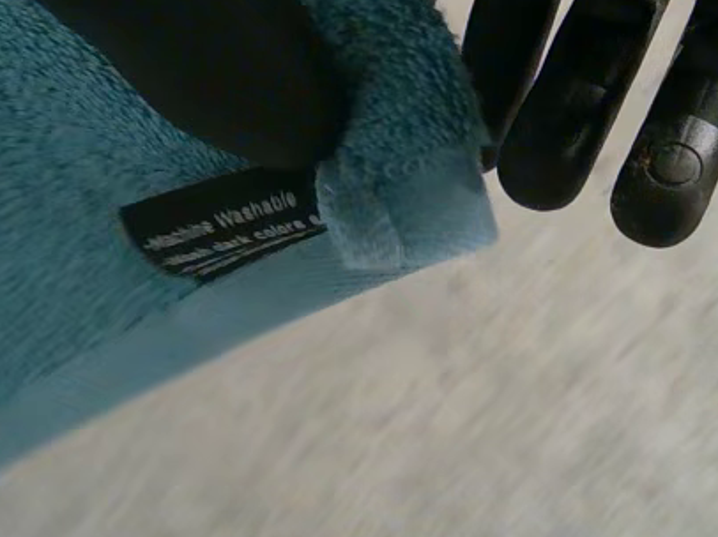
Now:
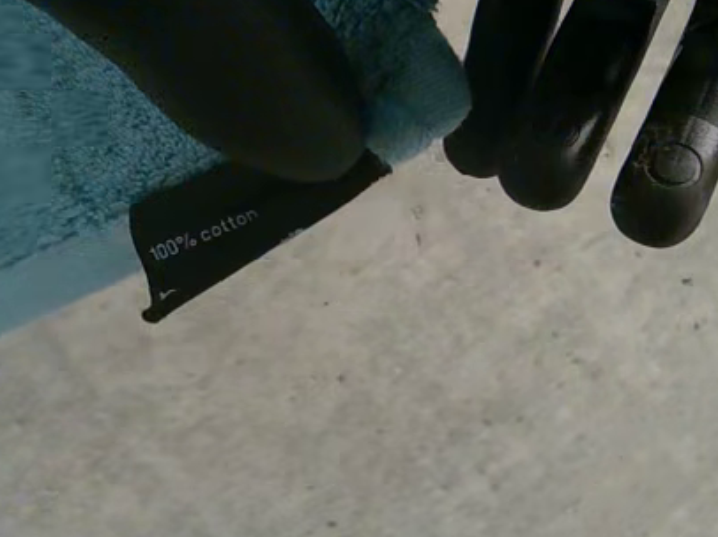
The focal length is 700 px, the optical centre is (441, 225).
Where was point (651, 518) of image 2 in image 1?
out of view
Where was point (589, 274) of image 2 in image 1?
[627, 385]
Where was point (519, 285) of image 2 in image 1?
[556, 408]
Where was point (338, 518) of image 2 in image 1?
out of view
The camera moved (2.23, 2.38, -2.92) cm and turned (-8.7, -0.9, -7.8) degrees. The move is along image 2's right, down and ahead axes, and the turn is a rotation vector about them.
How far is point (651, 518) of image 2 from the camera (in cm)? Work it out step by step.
Same point in image 1: out of view, so can't triangulate
Depth by eye ≈ 75.0 cm
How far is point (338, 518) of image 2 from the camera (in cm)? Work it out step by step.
Same point in image 1: out of view, so can't triangulate
Depth by eye ≈ 62.4 cm
